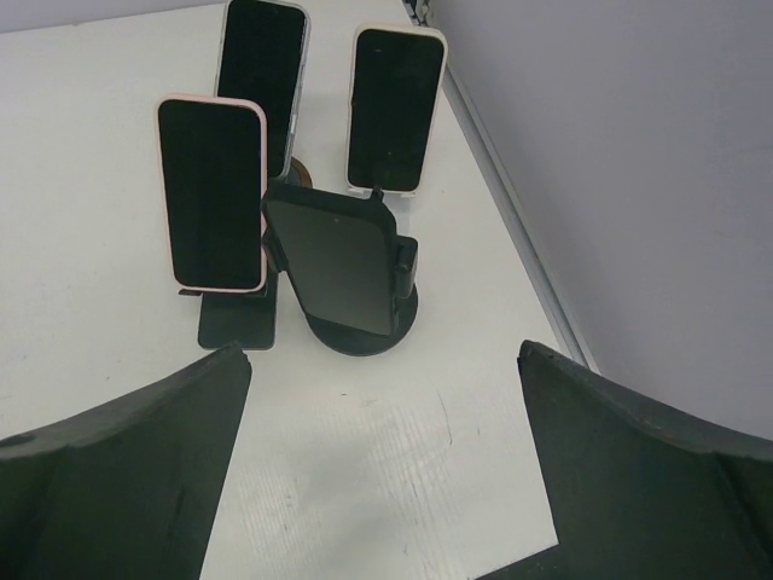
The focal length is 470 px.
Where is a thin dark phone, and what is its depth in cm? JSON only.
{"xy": [399, 65], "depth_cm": 37.3}
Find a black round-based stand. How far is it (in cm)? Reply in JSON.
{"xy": [347, 341], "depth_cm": 44.4}
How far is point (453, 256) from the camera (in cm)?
49.6
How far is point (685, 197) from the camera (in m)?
0.352
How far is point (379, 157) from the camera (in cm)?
43.5
